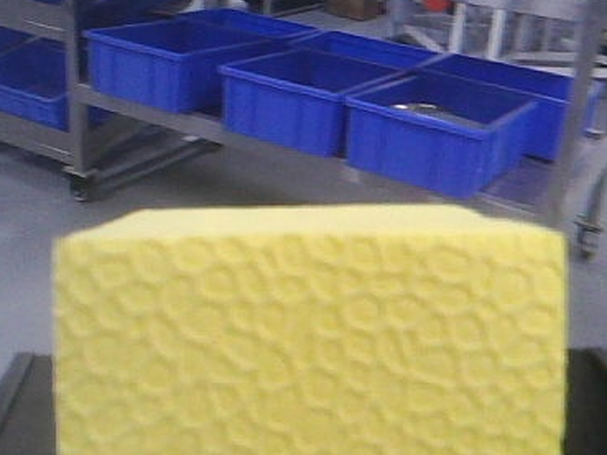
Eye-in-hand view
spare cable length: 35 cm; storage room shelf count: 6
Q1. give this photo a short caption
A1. textured yellow block in a workshop

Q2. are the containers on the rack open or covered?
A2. open

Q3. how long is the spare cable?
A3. 35 cm

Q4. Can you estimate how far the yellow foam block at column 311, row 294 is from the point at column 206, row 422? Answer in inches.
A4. 0.7

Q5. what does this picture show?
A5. a yellow block with a bumpy pebbled pattern is up close, with blue plastic bins on a metal wheeled rack behind it.

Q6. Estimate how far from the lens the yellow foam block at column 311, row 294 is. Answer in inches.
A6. 3.2

